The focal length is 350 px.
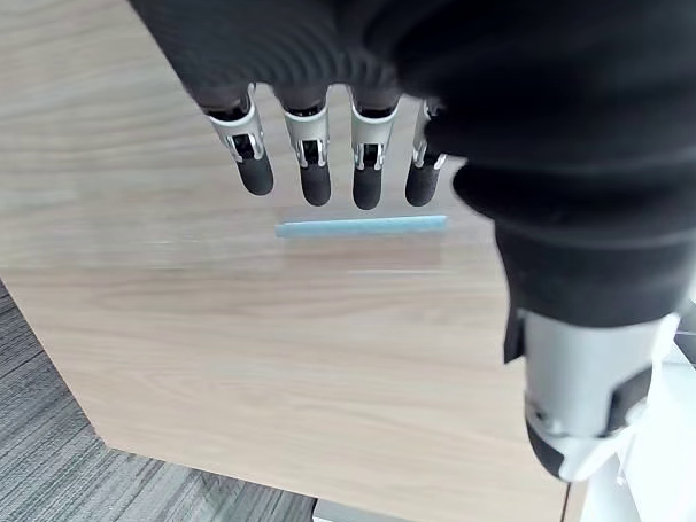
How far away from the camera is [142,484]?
2.533 feet

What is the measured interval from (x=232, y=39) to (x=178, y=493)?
42.27 inches

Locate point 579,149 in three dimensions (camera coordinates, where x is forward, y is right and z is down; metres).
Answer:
(0.068, 0.046, -0.022)

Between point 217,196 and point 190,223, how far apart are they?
0.168 feet

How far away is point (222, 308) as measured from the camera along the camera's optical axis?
0.414 meters

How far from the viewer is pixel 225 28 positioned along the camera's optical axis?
0.298ft

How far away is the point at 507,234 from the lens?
0.315 ft

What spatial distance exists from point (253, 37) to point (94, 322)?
1.853 feet

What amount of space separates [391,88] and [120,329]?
0.544 meters

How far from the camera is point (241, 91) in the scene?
5.05 inches

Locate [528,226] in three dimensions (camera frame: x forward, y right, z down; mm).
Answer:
(85, 45, -9)

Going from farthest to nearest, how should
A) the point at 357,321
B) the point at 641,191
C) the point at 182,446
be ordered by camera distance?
the point at 182,446, the point at 357,321, the point at 641,191

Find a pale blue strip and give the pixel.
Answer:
[358,225]

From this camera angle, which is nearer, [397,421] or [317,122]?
[317,122]

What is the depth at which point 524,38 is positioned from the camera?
6.5cm

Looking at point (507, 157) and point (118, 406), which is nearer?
point (507, 157)

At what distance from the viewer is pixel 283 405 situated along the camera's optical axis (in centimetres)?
46.2

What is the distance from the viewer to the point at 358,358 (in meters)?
0.385
